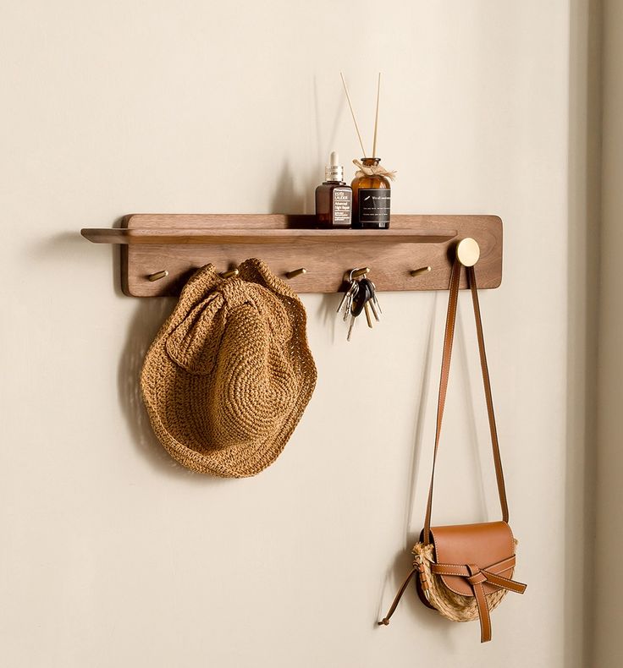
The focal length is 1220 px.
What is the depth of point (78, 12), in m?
1.754
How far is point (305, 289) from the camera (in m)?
1.891
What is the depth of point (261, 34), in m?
1.853
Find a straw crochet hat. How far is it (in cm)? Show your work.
Location: (230, 372)
Edges: (208, 472), (254, 259)
Span in pixels = sqrt((254 - 208)^2 + (472 - 259)^2) = 218 px
Real span ≈ 32.2 cm
Distance = focal length * real span / span in pixels = 1220 * 32.2 / 218 = 180.2 cm
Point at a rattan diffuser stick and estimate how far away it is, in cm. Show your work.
Location: (353, 114)
Edges: (340, 72), (366, 156)
Span in pixels = sqrt((366 - 340)^2 + (156 - 72)^2) = 88 px
Real span ≈ 13.8 cm
Distance = focal length * real span / span in pixels = 1220 * 13.8 / 88 = 191.3 cm
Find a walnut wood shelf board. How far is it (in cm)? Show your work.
Location: (299, 248)
Edges: (82, 231), (498, 251)
Span in pixels = sqrt((498 - 82)^2 + (251 - 231)^2) = 416 px
Real span ≈ 63.2 cm
Distance = focal length * real span / span in pixels = 1220 * 63.2 / 416 = 185.3 cm
